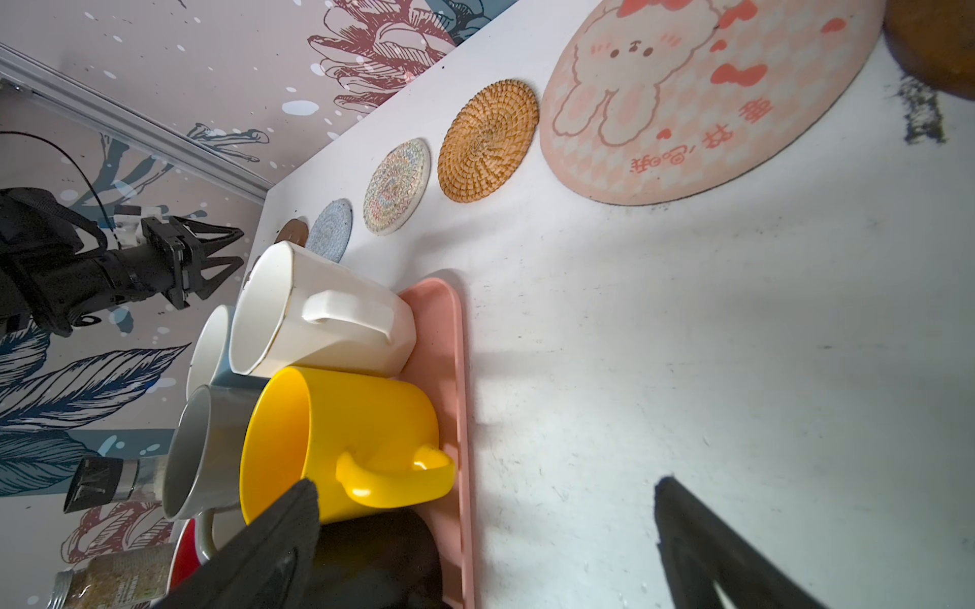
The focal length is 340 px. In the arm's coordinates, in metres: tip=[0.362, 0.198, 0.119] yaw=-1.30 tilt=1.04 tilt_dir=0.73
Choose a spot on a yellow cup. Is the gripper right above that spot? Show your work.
Yellow cup: pixel (343, 430)
Going straight down, the gripper lands at: (610, 478)
Error right in the image ≈ -0.109 m
Error up in the image ≈ 0.022 m
Image right, in the arm's axes = (cos(yaw), sin(yaw)) = (cos(-1.30), sin(-1.30)) = (0.267, -0.964)
Image up, in the arm's axes = (-sin(yaw), cos(yaw)) = (0.964, 0.267)
Move = error right × image right + error up × image up = -0.109 × (0.267, -0.964) + 0.022 × (0.964, 0.267) = (-0.008, 0.111) m
Target = tip + move = (0.362, 0.198) + (-0.008, 0.111) = (0.354, 0.309) m
Length of the move = √((-0.008)² + 0.111²) = 0.111 m
Lined up (within 0.02 m)? 0.111 ≥ 0.02, so no
